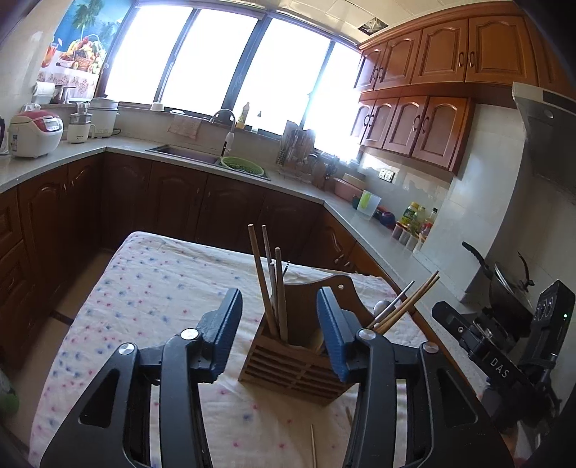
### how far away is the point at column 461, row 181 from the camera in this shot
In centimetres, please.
That's 73.2 cm.

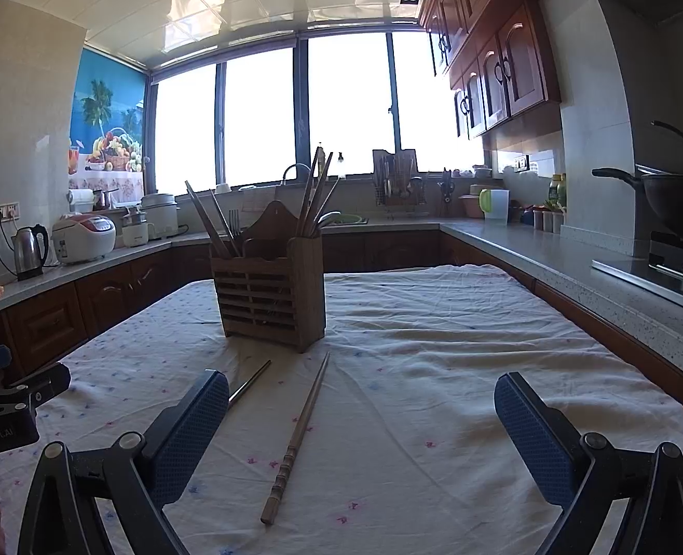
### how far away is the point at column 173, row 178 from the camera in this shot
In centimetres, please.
That's 227.1 cm.

